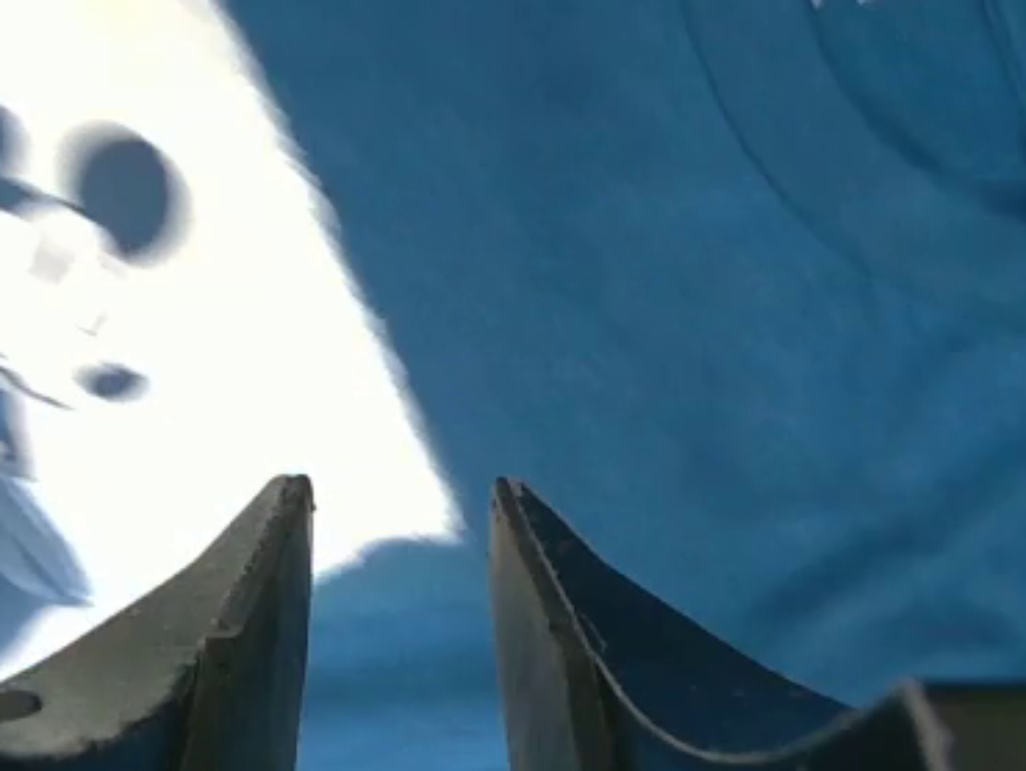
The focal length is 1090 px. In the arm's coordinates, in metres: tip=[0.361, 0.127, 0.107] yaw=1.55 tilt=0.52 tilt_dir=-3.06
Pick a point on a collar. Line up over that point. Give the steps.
Collar: at (980, 104)
Going straight down, the gripper lands at: (425, 301)
Offset right in the image ≈ 0.112 m
Offset up in the image ≈ 0.043 m
Image right, in the arm's axes = (cos(yaw), sin(yaw)) = (cos(1.55), sin(1.55)) = (0.021, 1.000)
Image up, in the arm's axes = (-sin(yaw), cos(yaw)) = (-1.000, 0.021)
Move = offset right * image right + offset up * image up = 0.112 * (0.021, 1.000) + 0.043 * (-1.000, 0.021) = (-0.041, 0.113) m
New position = tip + move = (0.361, 0.127) + (-0.041, 0.113) = (0.320, 0.240) m
Distance to move = sqrt((-0.041)^2 + 0.113^2) = 0.120 m
Lined up before moving (within 0.02 m)? 0.120 >= 0.02, so no
